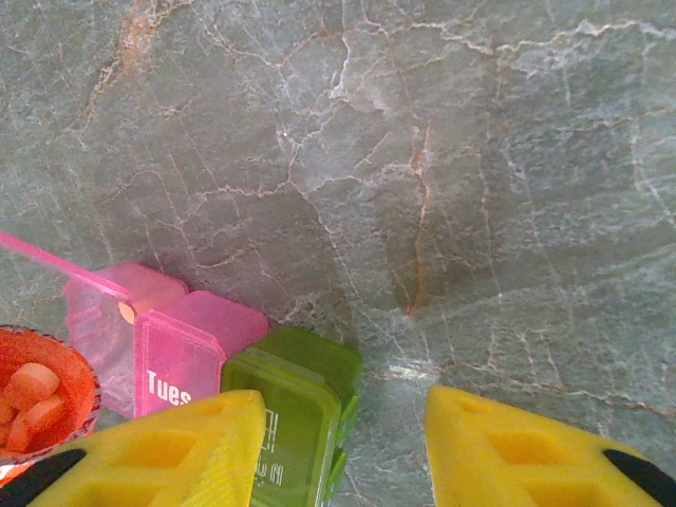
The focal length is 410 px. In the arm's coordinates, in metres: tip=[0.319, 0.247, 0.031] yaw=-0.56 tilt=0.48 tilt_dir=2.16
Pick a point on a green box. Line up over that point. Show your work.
Green box: at (296, 412)
Going straight down, the gripper lands at: (343, 405)
Offset right in the picture: about -0.007 m
Offset up in the picture: about 0.002 m
Picture right, in the arm's axes = (cos(yaw), sin(yaw)) = (cos(-0.56), sin(-0.56)) = (0.847, -0.531)
Picture up, in the arm's axes = (-sin(yaw), cos(yaw)) = (0.531, 0.847)
Move = offset right * picture right + offset up * picture up = -0.007 * (0.847, -0.531) + 0.002 * (0.531, 0.847) = (-0.005, 0.005) m
New position = tip + move = (0.319, 0.247) + (-0.005, 0.005) = (0.314, 0.252) m
Length of the move = sqrt((-0.005)^2 + 0.005^2) = 0.007 m
Lined up to begin with (within 0.02 m)? 0.007 < 0.02, so yes
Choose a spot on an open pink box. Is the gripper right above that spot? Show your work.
Open pink box: at (106, 306)
Going straight down, the gripper lands at: (343, 405)
Offset right in the picture: about -0.071 m
Offset up in the picture: about 0.013 m
Picture right, in the arm's axes = (cos(yaw), sin(yaw)) = (cos(-0.56), sin(-0.56)) = (0.847, -0.531)
Picture up, in the arm's axes = (-sin(yaw), cos(yaw)) = (0.531, 0.847)
Move = offset right * picture right + offset up * picture up = -0.071 * (0.847, -0.531) + 0.013 * (0.531, 0.847) = (-0.053, 0.049) m
New position = tip + move = (0.319, 0.247) + (-0.053, 0.049) = (0.266, 0.296) m
Length of the move = sqrt((-0.053)^2 + 0.049^2) = 0.072 m
Lined up (within 0.02 m)? 0.072 >= 0.02, so no
